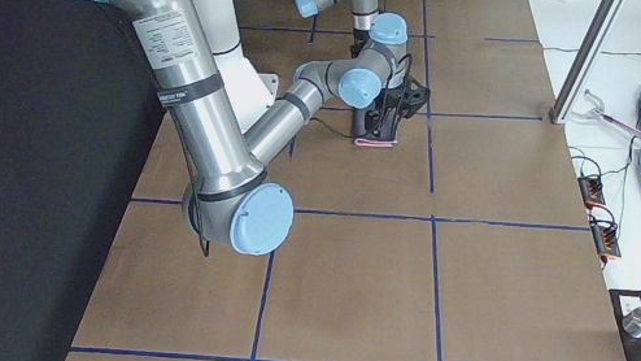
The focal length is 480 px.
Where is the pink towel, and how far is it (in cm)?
(361, 142), 137.8 cm
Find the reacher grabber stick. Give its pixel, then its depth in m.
(598, 112), 1.594 m
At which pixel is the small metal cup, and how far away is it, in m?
(639, 322), 1.078 m
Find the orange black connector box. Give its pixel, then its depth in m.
(591, 187), 1.381 m
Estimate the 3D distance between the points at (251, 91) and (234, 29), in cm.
20.6
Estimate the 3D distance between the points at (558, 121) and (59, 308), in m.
1.438
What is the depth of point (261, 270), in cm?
115.0
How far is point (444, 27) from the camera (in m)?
1.718
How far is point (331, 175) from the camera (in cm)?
131.6
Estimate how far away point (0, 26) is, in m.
0.853
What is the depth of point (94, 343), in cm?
104.2
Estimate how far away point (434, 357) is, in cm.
102.6
